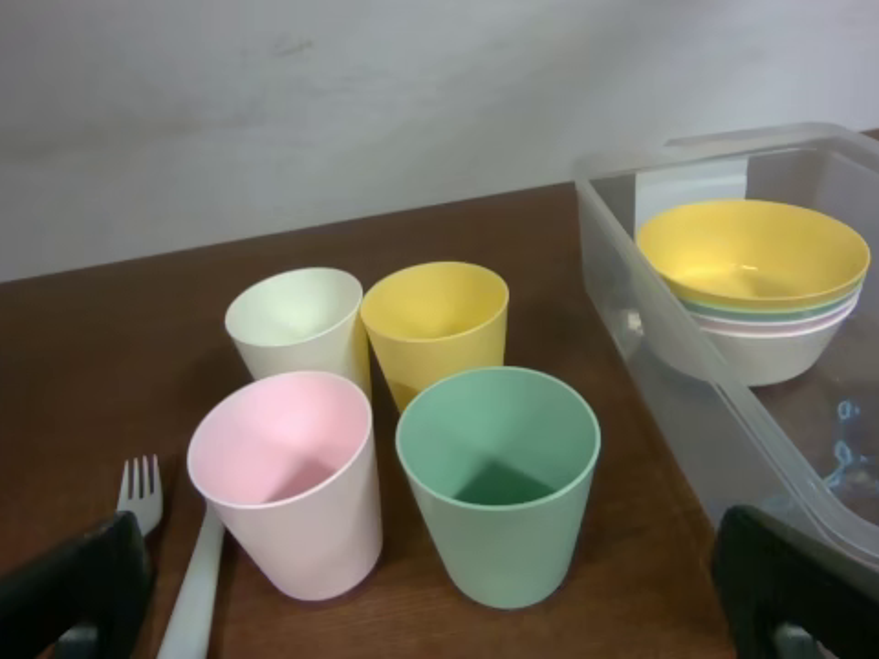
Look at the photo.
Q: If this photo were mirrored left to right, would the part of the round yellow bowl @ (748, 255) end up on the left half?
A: Yes
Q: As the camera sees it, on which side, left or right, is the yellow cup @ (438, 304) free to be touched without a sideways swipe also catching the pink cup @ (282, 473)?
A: Right
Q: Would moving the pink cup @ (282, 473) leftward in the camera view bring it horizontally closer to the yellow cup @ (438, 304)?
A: No
